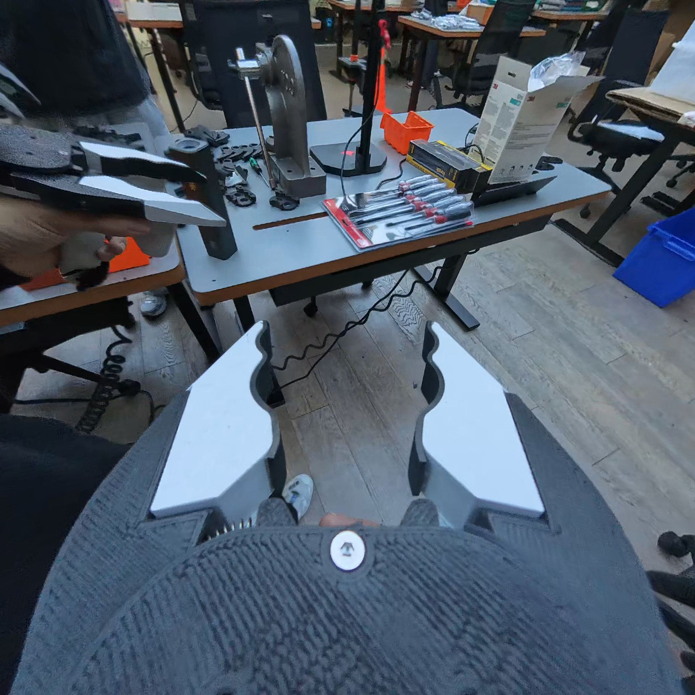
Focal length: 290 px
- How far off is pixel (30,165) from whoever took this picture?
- 0.201 m.
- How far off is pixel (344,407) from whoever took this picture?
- 1.218 m.
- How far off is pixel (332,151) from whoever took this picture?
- 0.887 m.
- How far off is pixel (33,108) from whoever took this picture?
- 0.793 m.
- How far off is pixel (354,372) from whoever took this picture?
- 1.320 m.
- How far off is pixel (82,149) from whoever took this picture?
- 0.244 m.
